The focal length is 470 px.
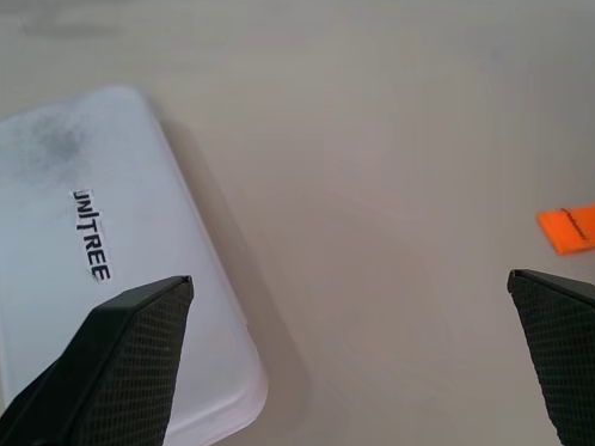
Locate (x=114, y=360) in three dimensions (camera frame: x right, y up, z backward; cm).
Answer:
(-2.6, -1.9, -6.6)

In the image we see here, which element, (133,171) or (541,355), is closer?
(541,355)

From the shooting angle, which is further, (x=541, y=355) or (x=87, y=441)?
(x=541, y=355)

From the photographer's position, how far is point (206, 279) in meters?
0.176

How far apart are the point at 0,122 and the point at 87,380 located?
20.6 cm

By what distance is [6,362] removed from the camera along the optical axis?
0.157m

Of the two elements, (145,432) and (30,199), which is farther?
(30,199)

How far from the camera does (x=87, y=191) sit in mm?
199

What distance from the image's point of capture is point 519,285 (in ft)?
0.315

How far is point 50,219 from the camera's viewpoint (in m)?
0.191

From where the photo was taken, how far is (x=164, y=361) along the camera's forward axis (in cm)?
8.5

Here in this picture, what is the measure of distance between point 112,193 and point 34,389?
0.483 ft

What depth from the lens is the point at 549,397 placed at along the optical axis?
0.274ft

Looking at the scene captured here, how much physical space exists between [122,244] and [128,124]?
67 millimetres

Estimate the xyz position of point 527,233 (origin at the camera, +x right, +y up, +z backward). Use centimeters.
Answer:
(10.9, -0.5, -21.8)

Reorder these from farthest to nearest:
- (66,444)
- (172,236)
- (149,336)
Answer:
(172,236)
(149,336)
(66,444)

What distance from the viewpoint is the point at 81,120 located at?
225mm

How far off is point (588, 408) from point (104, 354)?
7.4cm

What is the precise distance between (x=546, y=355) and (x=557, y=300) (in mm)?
12

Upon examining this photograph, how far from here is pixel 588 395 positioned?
0.071 meters

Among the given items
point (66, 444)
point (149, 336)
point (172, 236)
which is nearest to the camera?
point (66, 444)

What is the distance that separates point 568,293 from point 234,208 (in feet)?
0.559

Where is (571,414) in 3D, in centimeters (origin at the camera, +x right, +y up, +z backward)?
(4.6, -3.2, -7.5)
